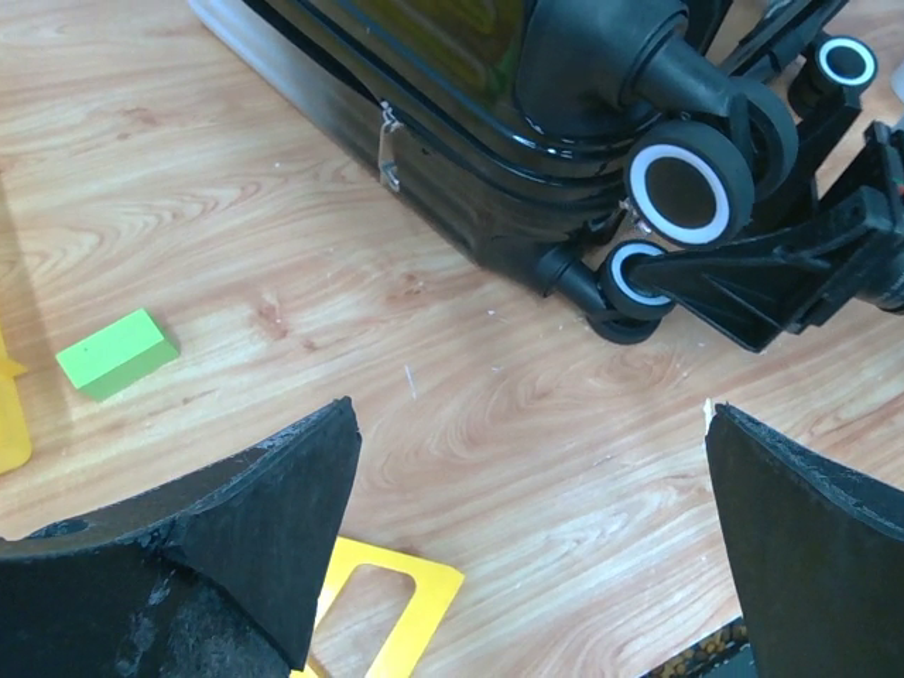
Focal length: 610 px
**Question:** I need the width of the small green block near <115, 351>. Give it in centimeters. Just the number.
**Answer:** 3.3

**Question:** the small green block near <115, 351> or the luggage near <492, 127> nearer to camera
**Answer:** luggage

